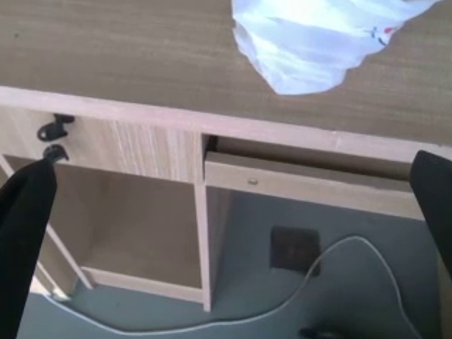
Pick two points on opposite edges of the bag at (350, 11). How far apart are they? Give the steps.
Physical size ≈ 15.8 cm
Opposite edges: (233, 11), (425, 11)
Size in pixels = 425 − 233 = 192 px
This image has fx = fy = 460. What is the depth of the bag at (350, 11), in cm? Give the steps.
Distance = focal length × physical size ÷ size in pixels = 460 × 15.8 ÷ 192 = 37.9 cm
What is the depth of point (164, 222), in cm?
104.1
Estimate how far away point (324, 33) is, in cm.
37.1
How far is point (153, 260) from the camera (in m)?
0.995
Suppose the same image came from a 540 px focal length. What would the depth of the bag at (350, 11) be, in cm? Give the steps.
Distance = focal length × physical size ÷ size in pixels = 540 × 15.8 ÷ 192 = 44.4 cm
